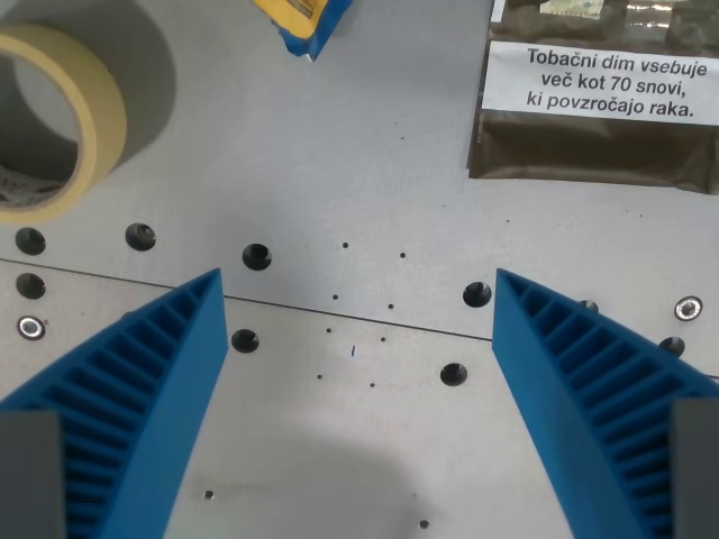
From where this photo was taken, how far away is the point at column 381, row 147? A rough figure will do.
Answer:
391 mm
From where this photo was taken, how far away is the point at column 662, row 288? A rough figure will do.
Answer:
428 mm
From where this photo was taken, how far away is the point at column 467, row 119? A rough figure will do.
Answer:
384 mm
